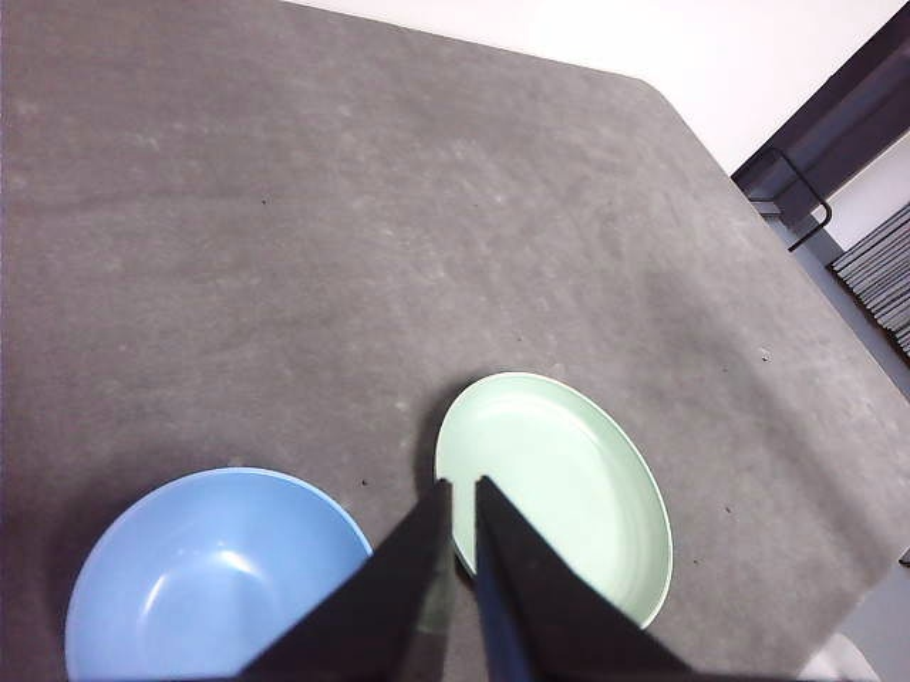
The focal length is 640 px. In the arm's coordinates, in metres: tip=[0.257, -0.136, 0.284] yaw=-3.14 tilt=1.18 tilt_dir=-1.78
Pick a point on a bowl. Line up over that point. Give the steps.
Bowl: at (215, 576)
Going straight down, the gripper lands: below the picture
Gap right in the picture ≈ -0.022 m
Gap up in the picture ≈ 0.083 m
Picture right, in the arm's axes = (cos(yaw), sin(yaw)) = (cos(-3.14), sin(-3.14)) = (-1.000, -0.002)
Picture up, in the arm's axes = (-sin(yaw), cos(yaw)) = (0.002, -1.000)
Move = gap right · picture right + gap up · picture up = -0.022 · (-1.000, -0.002) + 0.083 · (0.002, -1.000) = (0.022, -0.083) m
Target = tip + move = (0.257, -0.136) + (0.022, -0.083) = (0.279, -0.219) m
Length of the move = √(0.022² + (-0.083)²) = 0.086 m
Lined up before moving (within 0.02 m)? 0.086 ≥ 0.02, so no
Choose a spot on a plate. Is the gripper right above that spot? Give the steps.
Plate: at (562, 485)
Going straight down, the gripper lands: below the picture
Gap right in the picture ≈ 0.206 m
Gap up in the picture ≈ 0.199 m
Picture right, in the arm's axes = (cos(yaw), sin(yaw)) = (cos(-3.14), sin(-3.14)) = (-1.000, -0.002)
Picture up, in the arm's axes = (-sin(yaw), cos(yaw)) = (0.002, -1.000)
Move = gap right · picture right + gap up · picture up = 0.206 · (-1.000, -0.002) + 0.199 · (0.002, -1.000) = (-0.206, -0.199) m
Target = tip + move = (0.257, -0.136) + (-0.206, -0.199) = (0.051, -0.335) m
Length of the move = √((-0.206)² + (-0.199)²) = 0.286 m
Lined up (within 0.02 m)? 0.286 ≥ 0.02, so no
